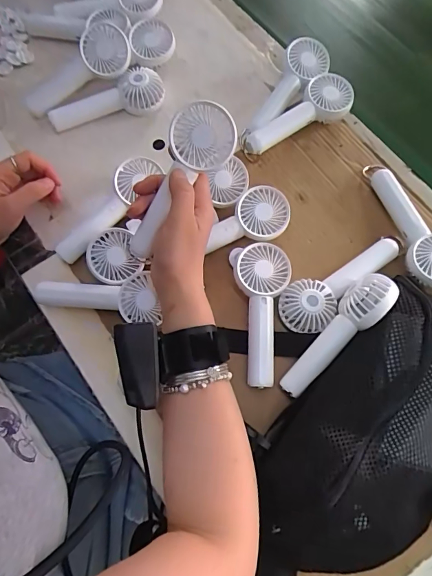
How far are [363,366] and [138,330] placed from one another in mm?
203

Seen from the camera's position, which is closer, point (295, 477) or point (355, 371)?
point (295, 477)

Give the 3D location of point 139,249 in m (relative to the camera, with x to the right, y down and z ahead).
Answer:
(-0.071, -0.036, 0.366)

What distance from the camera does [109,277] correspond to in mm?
404

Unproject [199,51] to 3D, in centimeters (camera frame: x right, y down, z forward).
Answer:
(-2.2, -31.8, 52.8)

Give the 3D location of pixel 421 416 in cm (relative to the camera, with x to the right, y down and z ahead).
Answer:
(17.6, 11.0, 33.6)

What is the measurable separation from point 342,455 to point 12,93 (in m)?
0.549

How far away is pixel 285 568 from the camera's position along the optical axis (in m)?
0.336

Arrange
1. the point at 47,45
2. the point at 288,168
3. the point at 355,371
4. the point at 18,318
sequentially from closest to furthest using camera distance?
the point at 355,371 → the point at 288,168 → the point at 47,45 → the point at 18,318

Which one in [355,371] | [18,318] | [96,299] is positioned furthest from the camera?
[18,318]

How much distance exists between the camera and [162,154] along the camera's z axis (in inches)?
18.99

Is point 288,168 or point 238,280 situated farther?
point 288,168

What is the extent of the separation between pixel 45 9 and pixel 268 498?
650mm

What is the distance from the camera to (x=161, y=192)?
0.357 meters

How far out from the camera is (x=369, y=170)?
1.526 ft

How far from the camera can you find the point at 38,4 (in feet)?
1.771

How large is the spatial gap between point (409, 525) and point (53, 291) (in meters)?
0.388

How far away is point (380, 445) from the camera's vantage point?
32.0cm

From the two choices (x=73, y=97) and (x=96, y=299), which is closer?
(x=96, y=299)

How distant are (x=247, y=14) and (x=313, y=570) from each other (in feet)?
2.158

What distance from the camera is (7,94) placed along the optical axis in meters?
0.495

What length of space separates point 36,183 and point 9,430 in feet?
0.813

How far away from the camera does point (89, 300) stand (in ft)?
1.300
